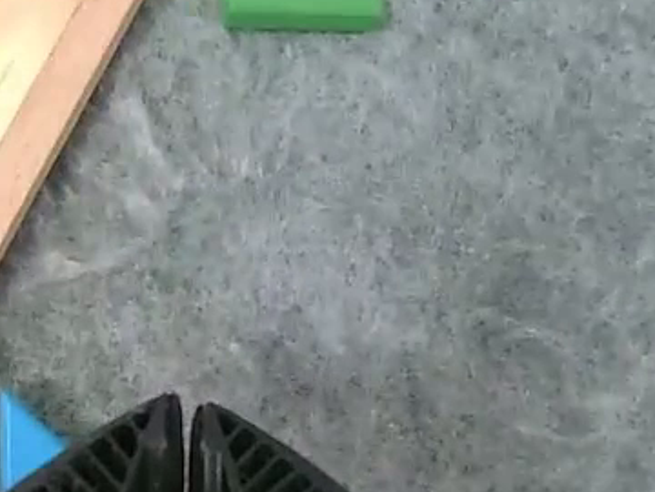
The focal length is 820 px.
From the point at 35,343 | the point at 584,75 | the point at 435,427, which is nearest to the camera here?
the point at 35,343

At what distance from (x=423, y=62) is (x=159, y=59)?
0.202 feet

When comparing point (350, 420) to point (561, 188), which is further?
point (561, 188)

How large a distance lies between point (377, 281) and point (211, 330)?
0.128 ft

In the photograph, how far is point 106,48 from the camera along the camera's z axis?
166 millimetres

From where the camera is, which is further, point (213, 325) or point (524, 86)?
point (524, 86)

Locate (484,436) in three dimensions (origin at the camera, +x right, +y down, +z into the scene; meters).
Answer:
(0.035, 0.042, 0.188)

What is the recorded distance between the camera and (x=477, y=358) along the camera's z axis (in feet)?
0.626

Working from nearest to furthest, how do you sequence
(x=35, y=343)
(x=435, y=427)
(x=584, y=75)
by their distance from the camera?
(x=35, y=343), (x=435, y=427), (x=584, y=75)

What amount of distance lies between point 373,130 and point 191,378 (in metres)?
0.070

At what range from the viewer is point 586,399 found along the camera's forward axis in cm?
19.8

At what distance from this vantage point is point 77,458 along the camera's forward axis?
108mm

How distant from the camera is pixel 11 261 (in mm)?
161

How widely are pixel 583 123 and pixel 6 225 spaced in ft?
0.449

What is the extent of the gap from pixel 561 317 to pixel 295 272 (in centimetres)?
6.4

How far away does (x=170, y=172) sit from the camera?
17.4 centimetres

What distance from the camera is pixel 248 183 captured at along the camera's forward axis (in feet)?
0.589

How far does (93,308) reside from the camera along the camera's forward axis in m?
0.165

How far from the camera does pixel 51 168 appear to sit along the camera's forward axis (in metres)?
0.167

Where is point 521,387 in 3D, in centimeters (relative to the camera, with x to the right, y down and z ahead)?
(4.3, 3.2, 19.3)

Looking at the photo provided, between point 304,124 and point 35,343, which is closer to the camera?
point 35,343

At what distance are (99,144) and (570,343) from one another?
116 millimetres

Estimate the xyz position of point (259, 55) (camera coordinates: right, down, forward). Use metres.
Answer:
(-0.015, -0.042, 0.185)
